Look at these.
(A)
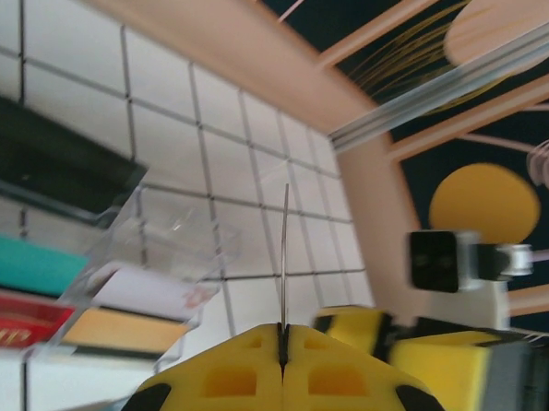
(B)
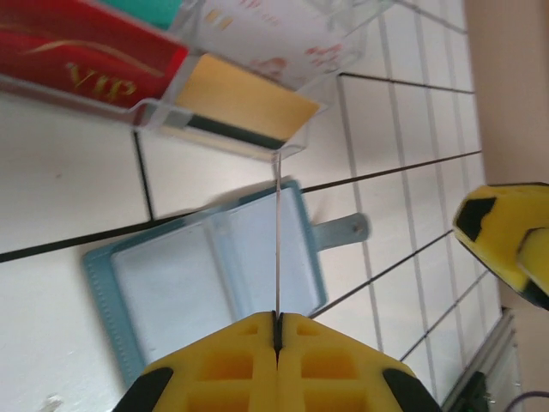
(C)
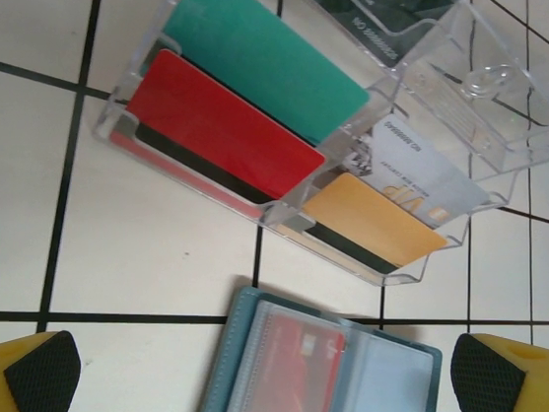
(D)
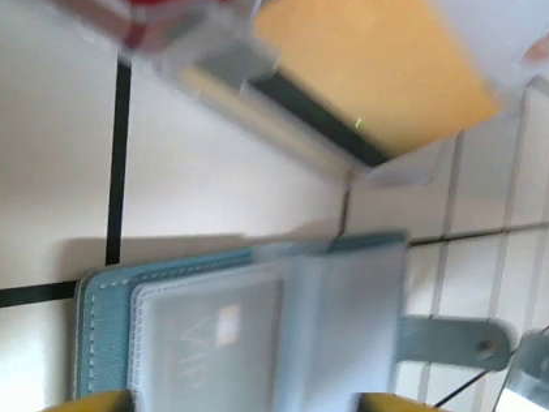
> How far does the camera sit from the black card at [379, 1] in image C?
6.4 in
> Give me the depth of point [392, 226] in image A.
30.5 in
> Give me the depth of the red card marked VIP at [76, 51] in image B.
5.4 in
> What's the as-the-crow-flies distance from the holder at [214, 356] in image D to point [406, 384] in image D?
6.2 in
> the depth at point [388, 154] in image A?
31.8 in
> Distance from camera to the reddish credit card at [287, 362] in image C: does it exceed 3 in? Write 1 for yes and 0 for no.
1
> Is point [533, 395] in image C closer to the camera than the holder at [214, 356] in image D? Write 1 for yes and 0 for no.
1
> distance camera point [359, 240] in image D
7.8 in
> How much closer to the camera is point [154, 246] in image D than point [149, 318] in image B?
1.7 in
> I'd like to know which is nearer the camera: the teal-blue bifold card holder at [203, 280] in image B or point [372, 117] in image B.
the teal-blue bifold card holder at [203, 280] in image B
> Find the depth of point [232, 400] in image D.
5.7 in
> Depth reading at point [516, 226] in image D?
14.6 in
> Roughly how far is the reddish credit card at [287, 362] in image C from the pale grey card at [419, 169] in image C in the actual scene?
4.7 in
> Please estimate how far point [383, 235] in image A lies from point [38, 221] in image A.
27.0 in
